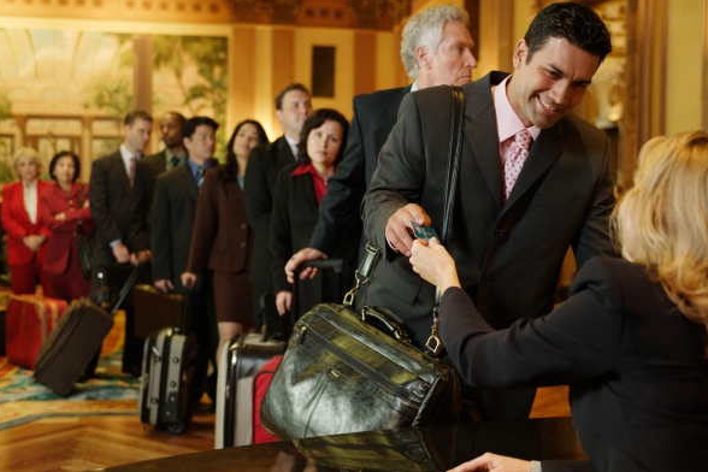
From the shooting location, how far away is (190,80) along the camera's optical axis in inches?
635

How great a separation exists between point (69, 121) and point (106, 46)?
1526 millimetres

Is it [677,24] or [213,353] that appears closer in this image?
[213,353]

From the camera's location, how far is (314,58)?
54.8 ft

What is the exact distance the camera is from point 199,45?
639 inches

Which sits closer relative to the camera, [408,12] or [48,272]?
[48,272]

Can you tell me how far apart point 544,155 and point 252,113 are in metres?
14.5

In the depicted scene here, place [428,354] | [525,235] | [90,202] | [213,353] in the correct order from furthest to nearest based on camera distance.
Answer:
1. [90,202]
2. [213,353]
3. [525,235]
4. [428,354]

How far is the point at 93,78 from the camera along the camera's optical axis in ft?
52.5

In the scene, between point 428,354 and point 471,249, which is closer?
point 428,354

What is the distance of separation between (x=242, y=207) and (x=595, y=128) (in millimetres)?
3177

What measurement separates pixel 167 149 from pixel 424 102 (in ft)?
16.6

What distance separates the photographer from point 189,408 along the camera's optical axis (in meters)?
5.14

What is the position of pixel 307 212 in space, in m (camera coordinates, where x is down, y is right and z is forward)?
(-0.11, -0.22, 4.20)

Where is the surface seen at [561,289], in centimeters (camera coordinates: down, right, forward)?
(62, 239, 991)

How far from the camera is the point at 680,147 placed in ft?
4.06

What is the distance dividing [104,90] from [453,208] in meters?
15.0

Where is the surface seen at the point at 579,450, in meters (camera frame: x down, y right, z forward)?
(0.41, 0.43, 1.63)

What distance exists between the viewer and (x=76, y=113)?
16021 millimetres

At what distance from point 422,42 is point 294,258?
0.92m

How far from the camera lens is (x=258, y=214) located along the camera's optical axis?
468 cm

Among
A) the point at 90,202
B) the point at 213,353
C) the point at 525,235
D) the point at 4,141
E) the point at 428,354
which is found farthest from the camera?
the point at 4,141

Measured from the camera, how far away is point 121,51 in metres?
16.0
